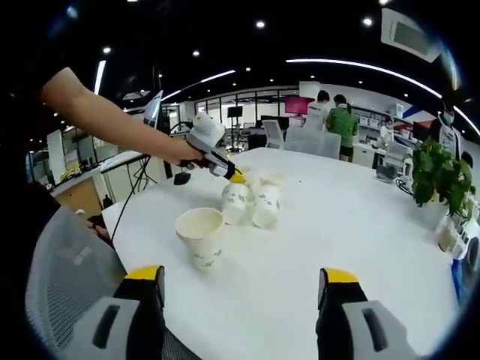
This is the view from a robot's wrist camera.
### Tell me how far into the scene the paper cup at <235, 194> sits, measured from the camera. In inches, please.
14.6 inches

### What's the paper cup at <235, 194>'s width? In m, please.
0.057 metres

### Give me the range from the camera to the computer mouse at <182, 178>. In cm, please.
62.0 centimetres

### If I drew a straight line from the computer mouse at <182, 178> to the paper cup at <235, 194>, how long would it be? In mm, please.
343 millimetres

